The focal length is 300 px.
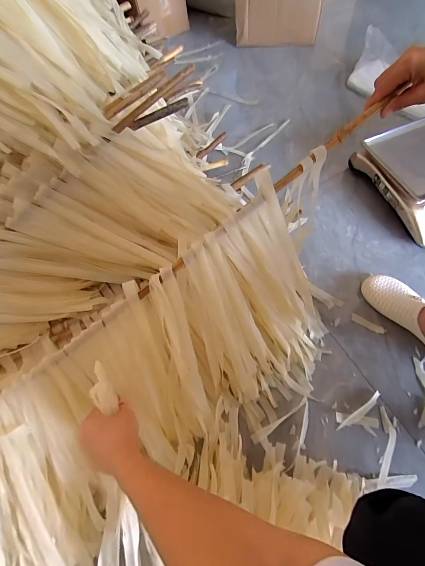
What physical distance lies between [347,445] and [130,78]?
2.863 feet

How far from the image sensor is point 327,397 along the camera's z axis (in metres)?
0.618

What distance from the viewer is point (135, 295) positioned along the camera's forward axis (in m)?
0.456

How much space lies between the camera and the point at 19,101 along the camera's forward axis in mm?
482

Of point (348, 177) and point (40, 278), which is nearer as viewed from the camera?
point (40, 278)

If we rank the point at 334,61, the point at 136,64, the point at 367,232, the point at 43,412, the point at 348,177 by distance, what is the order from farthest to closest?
the point at 334,61, the point at 348,177, the point at 367,232, the point at 136,64, the point at 43,412

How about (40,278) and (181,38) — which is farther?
(181,38)

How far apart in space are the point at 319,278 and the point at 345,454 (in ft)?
1.203

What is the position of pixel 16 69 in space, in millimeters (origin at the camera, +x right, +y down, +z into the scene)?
(-312, -346, 473)

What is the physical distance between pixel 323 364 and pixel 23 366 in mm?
581

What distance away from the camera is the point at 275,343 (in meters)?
0.635

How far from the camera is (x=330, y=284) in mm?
725

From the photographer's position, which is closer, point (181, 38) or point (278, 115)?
point (278, 115)

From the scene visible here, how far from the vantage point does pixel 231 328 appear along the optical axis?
49.6cm

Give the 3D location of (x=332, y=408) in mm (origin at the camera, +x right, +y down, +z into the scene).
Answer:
(244, 246, 609)

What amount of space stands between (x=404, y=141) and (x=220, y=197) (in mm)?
541

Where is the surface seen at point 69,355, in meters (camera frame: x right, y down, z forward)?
(-0.208, 0.102, 0.473)

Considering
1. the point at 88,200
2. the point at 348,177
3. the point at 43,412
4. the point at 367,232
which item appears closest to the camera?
the point at 43,412

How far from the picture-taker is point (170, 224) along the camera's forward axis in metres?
0.610

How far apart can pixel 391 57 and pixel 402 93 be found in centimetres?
96.8

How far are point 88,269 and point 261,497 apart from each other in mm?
488

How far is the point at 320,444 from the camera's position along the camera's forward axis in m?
0.591

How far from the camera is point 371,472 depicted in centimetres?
56.9
